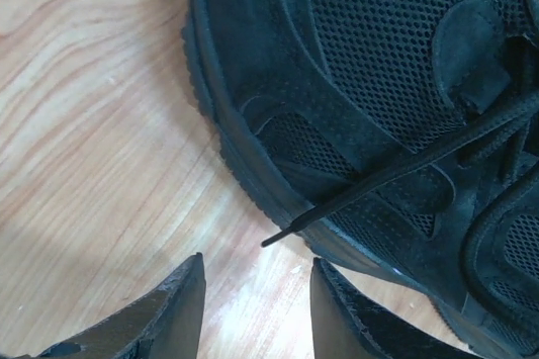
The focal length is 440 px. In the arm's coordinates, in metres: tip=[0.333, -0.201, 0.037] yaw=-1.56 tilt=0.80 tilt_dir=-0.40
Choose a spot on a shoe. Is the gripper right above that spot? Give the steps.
Shoe: pixel (437, 144)
Spot straight below the gripper: (231, 246)
Offset right in the image ~ 0.037 m
Offset up in the image ~ 0.042 m
Image right, in the arm's axes = (cos(yaw), sin(yaw)) = (cos(-1.56), sin(-1.56)) = (0.011, -1.000)
Image up, in the arm's axes = (-sin(yaw), cos(yaw)) = (1.000, 0.011)
Move = offset right * image right + offset up * image up = 0.037 * (0.011, -1.000) + 0.042 * (1.000, 0.011) = (0.042, -0.037) m
New position = tip + move = (0.333, -0.201) + (0.042, -0.037) = (0.375, -0.238) m
Distance to move = sqrt(0.042**2 + (-0.037)**2) = 0.056 m
Lined up (within 0.02 m)? 0.056 >= 0.02, so no
